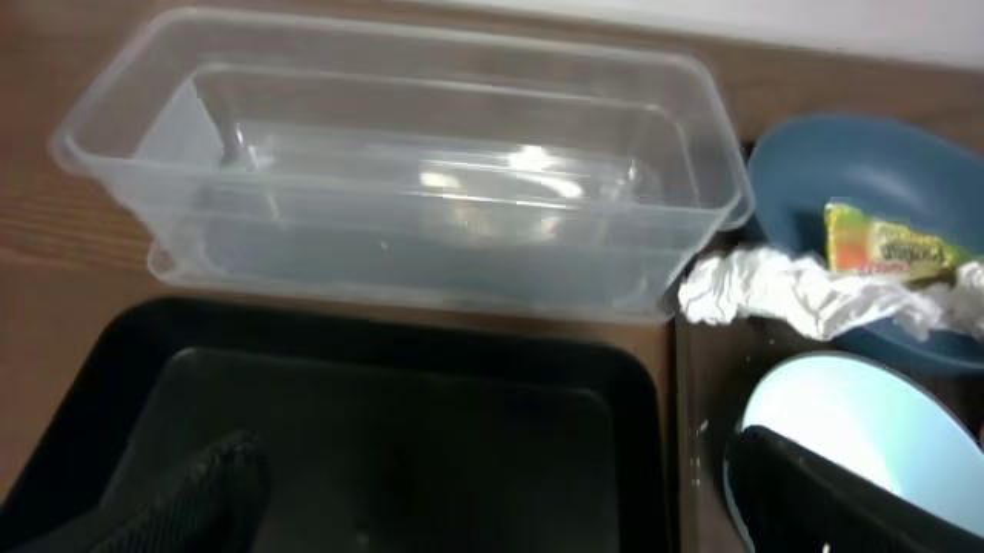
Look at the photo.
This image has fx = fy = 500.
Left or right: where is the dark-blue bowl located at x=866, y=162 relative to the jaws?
right
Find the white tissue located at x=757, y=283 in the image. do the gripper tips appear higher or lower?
lower
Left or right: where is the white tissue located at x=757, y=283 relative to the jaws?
right
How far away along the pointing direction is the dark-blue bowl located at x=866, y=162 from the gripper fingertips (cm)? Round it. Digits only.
30
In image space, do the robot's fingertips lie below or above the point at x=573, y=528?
above
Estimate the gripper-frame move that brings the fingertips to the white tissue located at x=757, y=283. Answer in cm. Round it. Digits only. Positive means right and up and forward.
[15, -5, 18]
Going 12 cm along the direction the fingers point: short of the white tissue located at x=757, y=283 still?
yes
